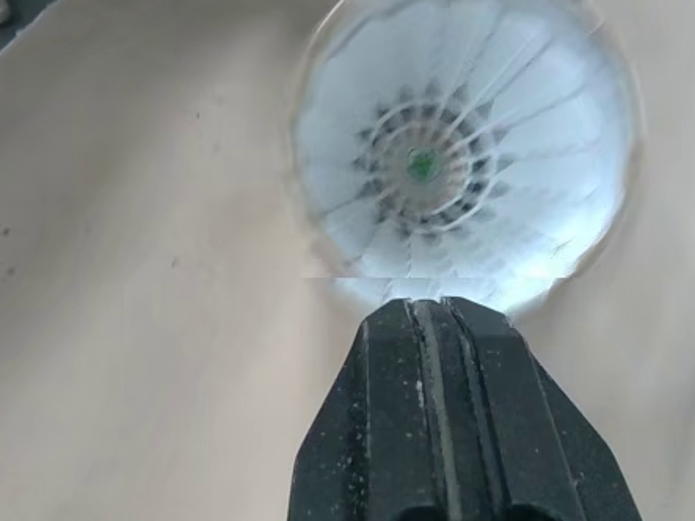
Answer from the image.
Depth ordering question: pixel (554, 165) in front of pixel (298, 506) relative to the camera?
No

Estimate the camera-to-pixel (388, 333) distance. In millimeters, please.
77 mm

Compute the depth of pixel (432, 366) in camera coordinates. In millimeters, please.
71 mm

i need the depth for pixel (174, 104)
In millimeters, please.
268 mm

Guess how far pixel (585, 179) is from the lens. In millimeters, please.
148 mm

